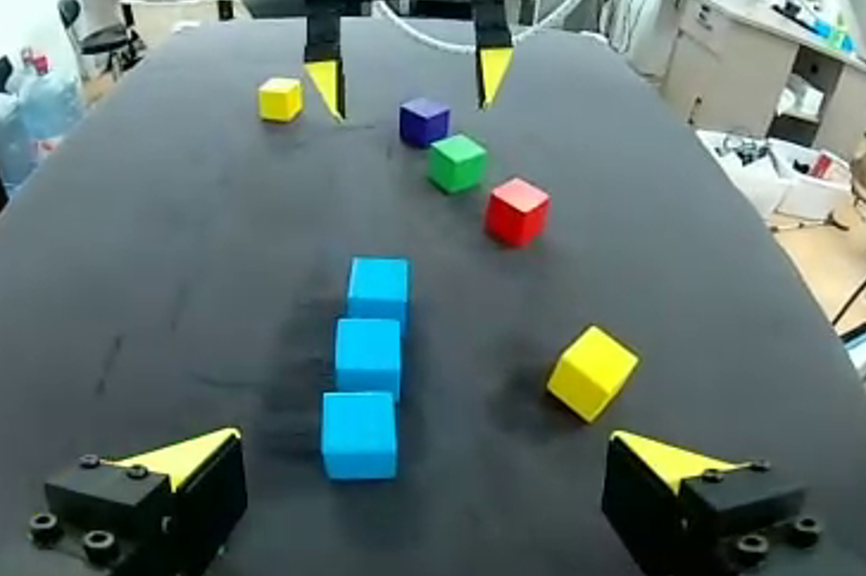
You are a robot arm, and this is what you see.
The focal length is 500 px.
### width of the blue cube at column 360, row 448 more than 0.02 metres? (Y/N)
Y

### To reach the green cube at column 460, row 160, which is stationary, would the yellow cube at column 593, row 370 move closer to the camera or farther from the camera?
farther

### Taking the blue cube at column 360, row 448 as reference, does the yellow cube at column 593, row 370 lie to the right or left of it in the picture?
right

### To get to the green cube at column 460, row 160, what vertical direction in the photo does the blue cube at column 360, row 448 need to move in?
up

### In image coordinates, must the red cube at column 519, row 208 move up or down to reach the yellow cube at column 593, row 370?
down

